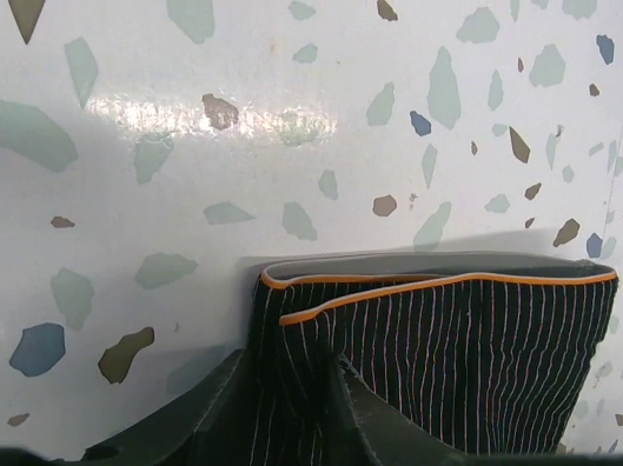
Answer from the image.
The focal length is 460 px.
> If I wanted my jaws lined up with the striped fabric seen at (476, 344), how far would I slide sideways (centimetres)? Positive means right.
+7
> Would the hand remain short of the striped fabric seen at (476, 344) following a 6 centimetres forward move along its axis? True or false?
False
